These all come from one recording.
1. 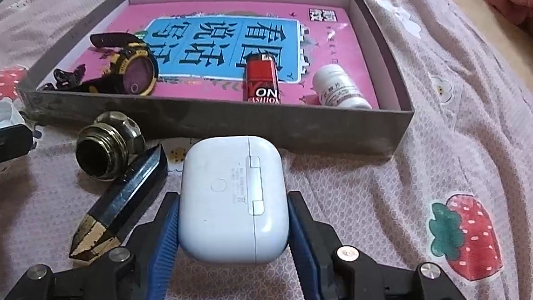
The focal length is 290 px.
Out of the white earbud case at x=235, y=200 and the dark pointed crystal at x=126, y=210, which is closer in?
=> white earbud case
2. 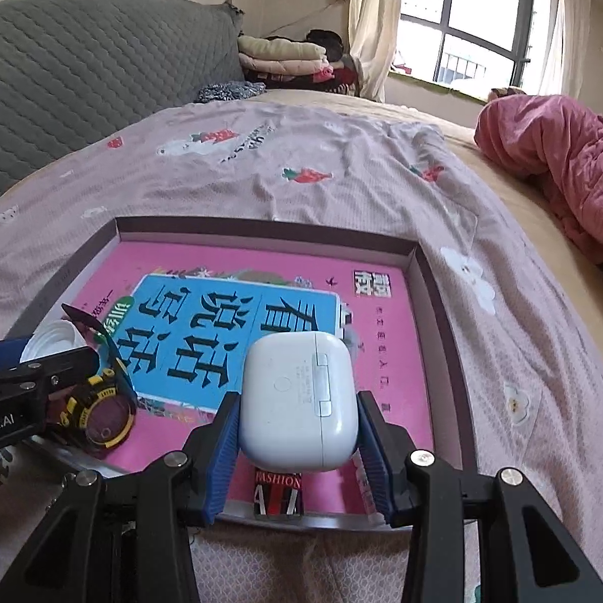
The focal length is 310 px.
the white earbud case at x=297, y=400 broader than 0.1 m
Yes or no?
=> no
